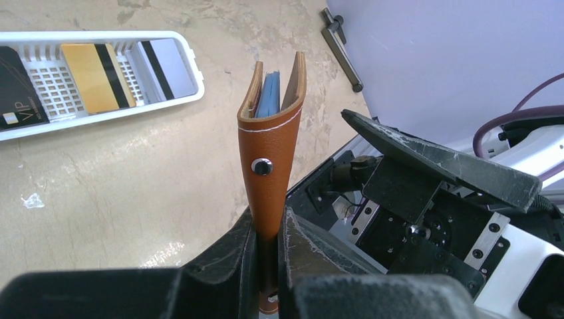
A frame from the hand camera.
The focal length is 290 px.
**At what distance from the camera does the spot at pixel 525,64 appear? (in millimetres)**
586 mm

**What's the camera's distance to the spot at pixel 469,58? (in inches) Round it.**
25 in

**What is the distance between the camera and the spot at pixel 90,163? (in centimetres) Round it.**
36 cm

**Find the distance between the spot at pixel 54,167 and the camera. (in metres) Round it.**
0.33 m

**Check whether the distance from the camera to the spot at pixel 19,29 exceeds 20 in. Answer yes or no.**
no

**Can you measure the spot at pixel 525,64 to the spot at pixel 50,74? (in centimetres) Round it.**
82 cm

